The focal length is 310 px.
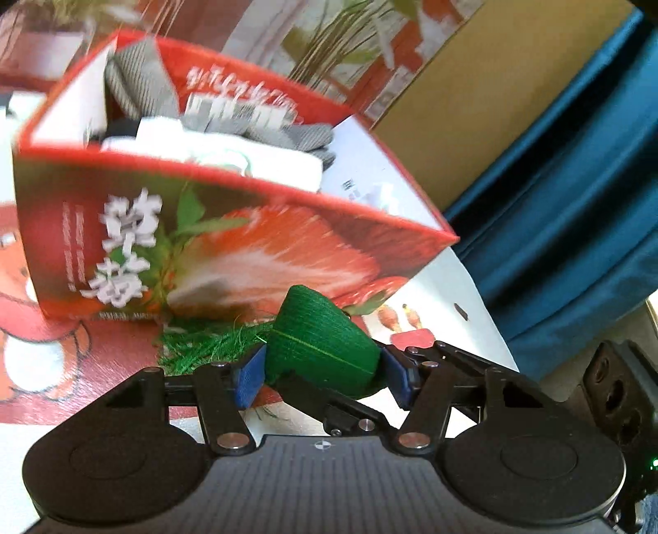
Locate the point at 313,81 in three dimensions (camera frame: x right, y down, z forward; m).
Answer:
(-0.027, -0.364, 0.512)

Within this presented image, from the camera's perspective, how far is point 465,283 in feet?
1.728

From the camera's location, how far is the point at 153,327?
174mm

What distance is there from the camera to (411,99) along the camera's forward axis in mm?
597

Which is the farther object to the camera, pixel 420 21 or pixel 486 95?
pixel 486 95

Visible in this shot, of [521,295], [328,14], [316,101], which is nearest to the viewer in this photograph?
[316,101]

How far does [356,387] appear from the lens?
12.6cm

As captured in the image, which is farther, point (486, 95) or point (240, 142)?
point (486, 95)

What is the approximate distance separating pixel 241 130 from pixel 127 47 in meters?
0.143

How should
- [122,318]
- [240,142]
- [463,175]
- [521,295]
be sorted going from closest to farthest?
[122,318], [240,142], [521,295], [463,175]

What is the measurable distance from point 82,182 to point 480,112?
74.5 cm

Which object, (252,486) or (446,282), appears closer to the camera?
(252,486)

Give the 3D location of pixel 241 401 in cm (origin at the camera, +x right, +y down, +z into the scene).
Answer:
(-2.8, 4.2, 9.2)

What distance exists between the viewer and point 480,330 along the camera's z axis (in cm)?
45.9

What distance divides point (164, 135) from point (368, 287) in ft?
0.618

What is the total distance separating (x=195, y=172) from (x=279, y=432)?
0.166 metres

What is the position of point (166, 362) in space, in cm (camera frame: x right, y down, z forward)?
(-10.0, 5.7, 16.8)

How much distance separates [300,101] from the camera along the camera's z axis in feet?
1.004

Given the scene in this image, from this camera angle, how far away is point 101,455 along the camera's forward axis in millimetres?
42

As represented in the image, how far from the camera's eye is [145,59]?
0.174 meters

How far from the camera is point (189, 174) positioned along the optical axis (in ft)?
0.344

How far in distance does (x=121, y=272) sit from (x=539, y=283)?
0.605 metres

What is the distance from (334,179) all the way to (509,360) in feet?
1.425
